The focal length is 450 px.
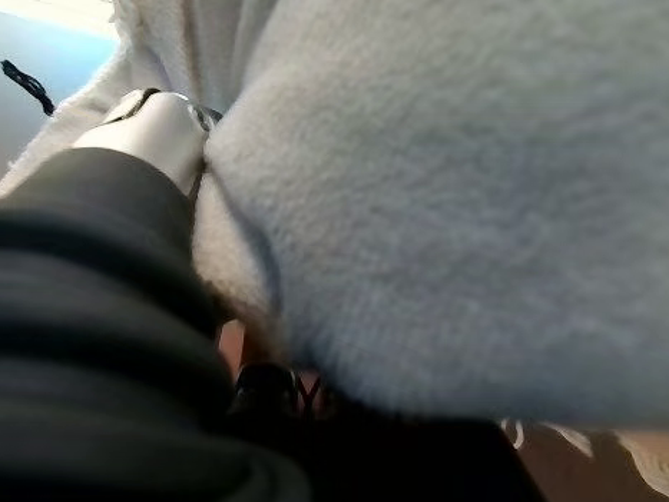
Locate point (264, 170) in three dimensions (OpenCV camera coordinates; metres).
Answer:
(-0.012, -0.013, 0.072)

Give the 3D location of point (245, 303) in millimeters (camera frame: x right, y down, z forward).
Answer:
(-14, 8, 71)

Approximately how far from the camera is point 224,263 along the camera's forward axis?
0.239 feet

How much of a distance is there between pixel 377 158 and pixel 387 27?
0.062 ft

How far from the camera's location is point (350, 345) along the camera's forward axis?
0.226ft

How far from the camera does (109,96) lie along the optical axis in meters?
0.125

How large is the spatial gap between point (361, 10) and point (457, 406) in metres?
0.058

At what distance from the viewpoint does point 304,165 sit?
0.225ft

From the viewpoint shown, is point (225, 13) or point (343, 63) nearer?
point (343, 63)

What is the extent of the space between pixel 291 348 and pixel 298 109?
0.127 ft

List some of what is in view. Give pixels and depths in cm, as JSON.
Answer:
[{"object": "soft cushion", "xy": [515, 138], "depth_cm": 5.6}]

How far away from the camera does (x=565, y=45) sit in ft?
0.173

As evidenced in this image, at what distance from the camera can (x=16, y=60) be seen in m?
0.754

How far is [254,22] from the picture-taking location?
87 millimetres

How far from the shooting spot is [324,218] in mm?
67

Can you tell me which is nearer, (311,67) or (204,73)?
(311,67)

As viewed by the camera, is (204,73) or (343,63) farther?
(204,73)
